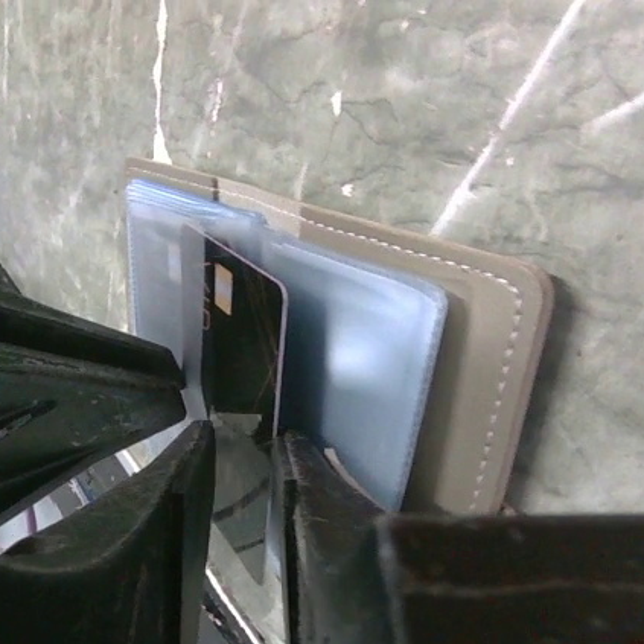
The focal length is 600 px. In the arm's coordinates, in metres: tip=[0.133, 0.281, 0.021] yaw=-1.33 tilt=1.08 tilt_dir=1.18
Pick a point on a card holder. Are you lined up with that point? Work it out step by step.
Card holder: at (498, 296)
Where the gripper would land if lowered vertically: (256, 428)
Offset right in the picture: about 0.057 m
Offset up in the picture: about 0.044 m
Picture right, in the arm's axes = (cos(yaw), sin(yaw)) = (cos(-1.33), sin(-1.33)) = (0.238, -0.971)
Picture up, in the arm's axes = (-sin(yaw), cos(yaw)) = (0.971, 0.238)
Move = offset right * picture right + offset up * picture up = 0.057 * (0.238, -0.971) + 0.044 * (0.971, 0.238) = (0.056, -0.045) m
Goal = tip + move = (0.133, 0.281) + (0.056, -0.045) = (0.189, 0.236) m
Distance to move = sqrt(0.056^2 + (-0.045)^2) = 0.072 m
Lined up (within 0.02 m)? 0.072 >= 0.02, so no
